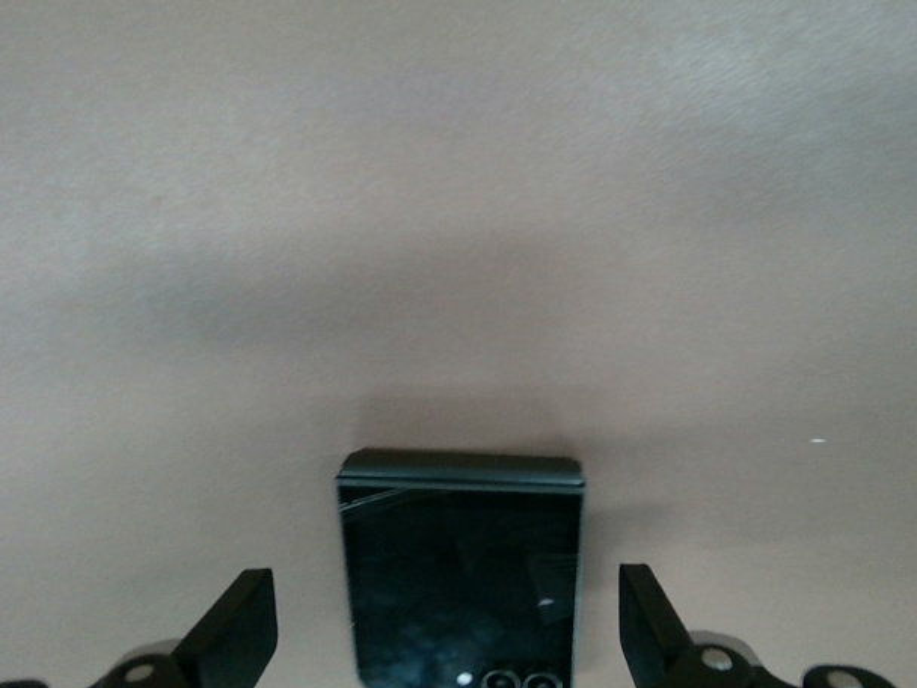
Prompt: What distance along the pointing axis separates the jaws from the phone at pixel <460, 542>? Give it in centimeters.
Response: 0.7 centimetres

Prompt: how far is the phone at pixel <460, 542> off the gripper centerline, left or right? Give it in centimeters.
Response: right by 0.4 centimetres

